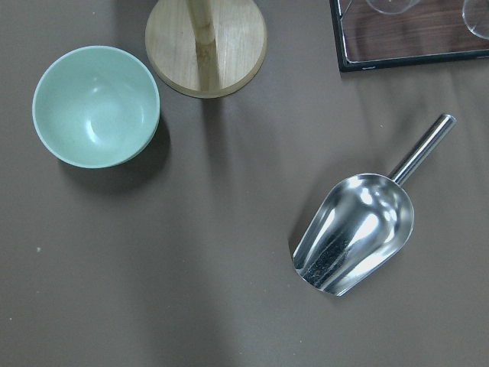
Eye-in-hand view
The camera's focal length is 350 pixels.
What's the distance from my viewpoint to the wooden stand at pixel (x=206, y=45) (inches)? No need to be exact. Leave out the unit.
17
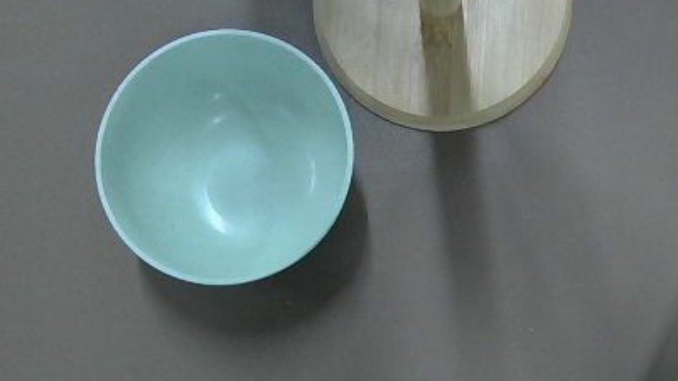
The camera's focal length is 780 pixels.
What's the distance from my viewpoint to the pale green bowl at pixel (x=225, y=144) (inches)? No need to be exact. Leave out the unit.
18
